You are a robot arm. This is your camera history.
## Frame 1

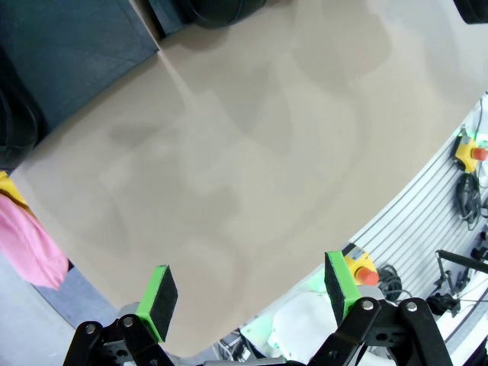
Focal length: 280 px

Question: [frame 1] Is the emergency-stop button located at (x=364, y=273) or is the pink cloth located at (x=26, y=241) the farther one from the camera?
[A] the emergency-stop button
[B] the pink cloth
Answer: B

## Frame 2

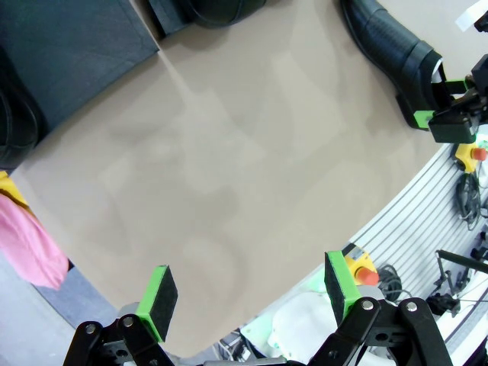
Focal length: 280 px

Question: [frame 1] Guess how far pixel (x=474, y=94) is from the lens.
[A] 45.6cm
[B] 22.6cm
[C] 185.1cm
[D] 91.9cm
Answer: A

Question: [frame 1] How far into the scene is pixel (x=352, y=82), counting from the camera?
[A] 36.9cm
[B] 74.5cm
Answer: A

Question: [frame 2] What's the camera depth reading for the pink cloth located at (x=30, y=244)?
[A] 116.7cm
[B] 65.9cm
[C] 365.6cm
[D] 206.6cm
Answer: B

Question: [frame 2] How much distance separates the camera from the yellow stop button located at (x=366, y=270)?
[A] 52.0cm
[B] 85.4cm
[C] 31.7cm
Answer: A

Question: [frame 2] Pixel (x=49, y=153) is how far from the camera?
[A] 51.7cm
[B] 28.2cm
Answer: B

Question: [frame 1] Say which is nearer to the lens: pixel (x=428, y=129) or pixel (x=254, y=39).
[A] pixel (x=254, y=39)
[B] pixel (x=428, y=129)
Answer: A

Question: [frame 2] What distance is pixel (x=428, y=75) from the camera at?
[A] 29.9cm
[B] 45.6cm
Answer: A

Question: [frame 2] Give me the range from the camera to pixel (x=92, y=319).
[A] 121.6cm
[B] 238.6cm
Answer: A

